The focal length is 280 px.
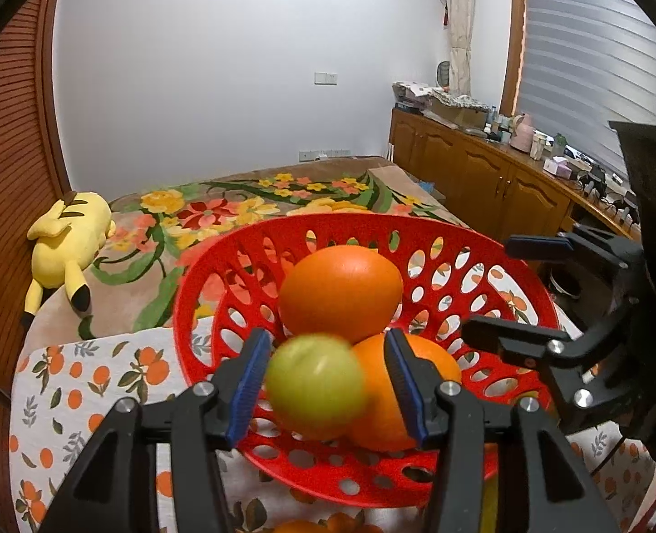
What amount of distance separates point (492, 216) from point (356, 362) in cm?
158.4

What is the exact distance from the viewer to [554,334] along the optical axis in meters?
0.09

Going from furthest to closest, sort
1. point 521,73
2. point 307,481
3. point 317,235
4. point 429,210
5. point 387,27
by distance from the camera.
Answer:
point 387,27 → point 521,73 → point 429,210 → point 317,235 → point 307,481

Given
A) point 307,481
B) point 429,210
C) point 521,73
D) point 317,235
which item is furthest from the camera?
point 521,73

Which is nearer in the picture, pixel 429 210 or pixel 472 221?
pixel 429 210

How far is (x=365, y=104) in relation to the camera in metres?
1.90

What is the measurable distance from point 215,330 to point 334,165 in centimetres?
130.5

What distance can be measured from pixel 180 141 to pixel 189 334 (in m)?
1.93

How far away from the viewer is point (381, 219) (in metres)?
0.26

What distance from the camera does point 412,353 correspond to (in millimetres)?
96

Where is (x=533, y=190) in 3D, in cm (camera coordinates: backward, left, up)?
(-107.8, -102.6, 37.4)

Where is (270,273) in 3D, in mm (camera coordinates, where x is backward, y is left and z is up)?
(-229, 48, -6)

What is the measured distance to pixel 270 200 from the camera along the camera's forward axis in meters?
1.05

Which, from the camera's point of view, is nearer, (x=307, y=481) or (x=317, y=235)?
(x=307, y=481)

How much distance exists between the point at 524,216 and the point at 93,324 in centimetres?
175.8

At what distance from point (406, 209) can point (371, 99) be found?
1.36 metres

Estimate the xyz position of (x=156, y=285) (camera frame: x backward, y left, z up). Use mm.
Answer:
(-646, 458, -53)

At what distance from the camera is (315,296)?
0.18 metres

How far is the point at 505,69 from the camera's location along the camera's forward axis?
126.1cm

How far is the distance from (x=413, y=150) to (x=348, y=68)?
0.79 metres

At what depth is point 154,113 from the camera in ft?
4.48

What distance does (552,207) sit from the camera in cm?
99.4

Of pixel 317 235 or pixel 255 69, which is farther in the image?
pixel 255 69
